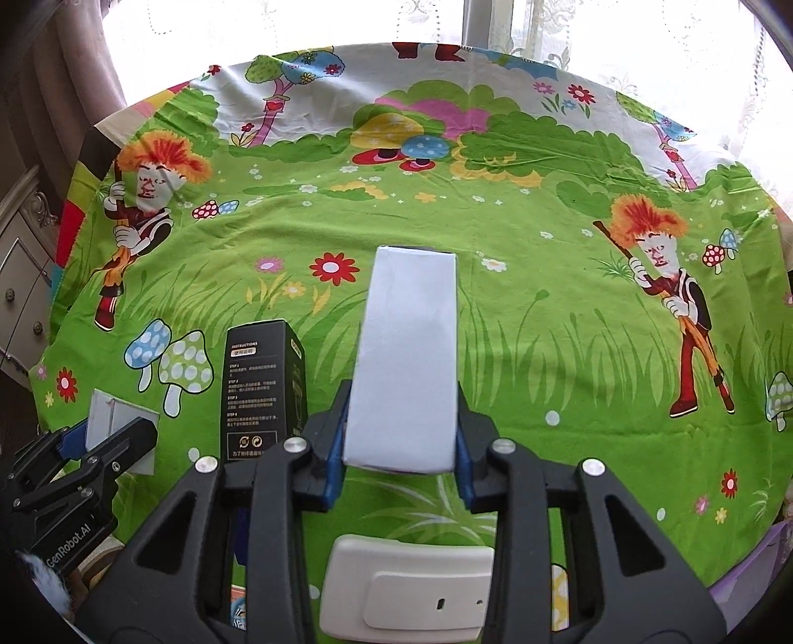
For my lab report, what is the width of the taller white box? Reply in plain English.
roughly 1.3 in
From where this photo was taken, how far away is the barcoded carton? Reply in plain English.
5.2 in or so.
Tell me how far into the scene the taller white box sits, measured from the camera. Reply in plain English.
It's 3.6 in away.
